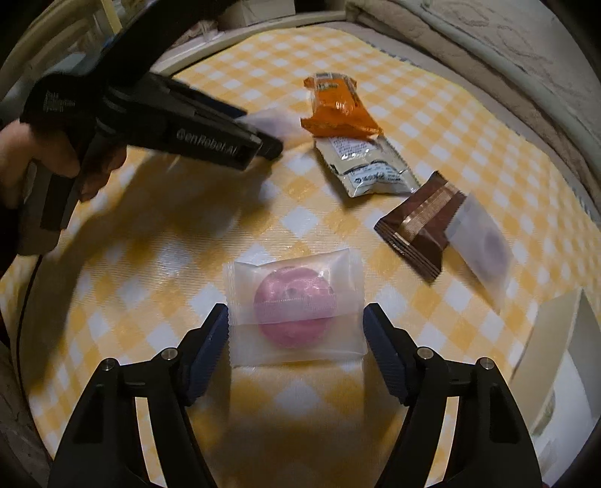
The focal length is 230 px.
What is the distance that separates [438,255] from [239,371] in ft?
0.481

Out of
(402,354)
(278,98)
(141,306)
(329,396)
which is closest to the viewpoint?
(402,354)

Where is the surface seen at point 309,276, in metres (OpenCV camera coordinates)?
(0.008, 0.017, 0.134)

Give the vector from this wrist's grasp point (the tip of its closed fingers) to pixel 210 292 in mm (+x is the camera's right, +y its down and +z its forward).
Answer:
(-55, -8, 7)

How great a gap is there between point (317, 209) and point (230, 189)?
6.7 centimetres

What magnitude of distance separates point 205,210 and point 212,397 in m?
0.127

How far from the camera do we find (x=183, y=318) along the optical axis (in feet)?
0.425

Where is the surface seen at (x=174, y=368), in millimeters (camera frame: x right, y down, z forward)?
(-43, 43, 66)

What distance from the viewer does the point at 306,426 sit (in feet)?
0.339

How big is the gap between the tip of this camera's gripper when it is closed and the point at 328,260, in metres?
0.036

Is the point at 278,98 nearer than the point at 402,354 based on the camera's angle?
No

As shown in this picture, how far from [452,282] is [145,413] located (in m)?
0.230

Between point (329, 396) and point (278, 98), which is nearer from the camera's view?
point (329, 396)

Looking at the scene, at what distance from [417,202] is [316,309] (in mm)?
107

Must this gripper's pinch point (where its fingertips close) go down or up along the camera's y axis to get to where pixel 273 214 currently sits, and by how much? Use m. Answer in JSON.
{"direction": "up", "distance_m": 0.060}

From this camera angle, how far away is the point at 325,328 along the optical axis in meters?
0.122

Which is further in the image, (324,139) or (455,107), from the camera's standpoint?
(455,107)

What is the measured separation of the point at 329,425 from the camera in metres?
0.103

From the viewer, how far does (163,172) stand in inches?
6.84

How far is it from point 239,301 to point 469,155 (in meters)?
0.260

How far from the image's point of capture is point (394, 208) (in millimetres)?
152

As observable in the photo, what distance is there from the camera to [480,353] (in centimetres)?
10.9

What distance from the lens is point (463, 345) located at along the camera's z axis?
114 millimetres

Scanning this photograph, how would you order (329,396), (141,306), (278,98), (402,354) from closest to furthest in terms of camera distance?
1. (402,354)
2. (329,396)
3. (141,306)
4. (278,98)

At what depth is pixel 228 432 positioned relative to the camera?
101mm

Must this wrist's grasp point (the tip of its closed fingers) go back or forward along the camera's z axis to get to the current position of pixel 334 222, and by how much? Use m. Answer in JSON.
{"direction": "forward", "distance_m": 0.026}

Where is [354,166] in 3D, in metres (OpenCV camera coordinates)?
(0.042, -0.058, 0.155)
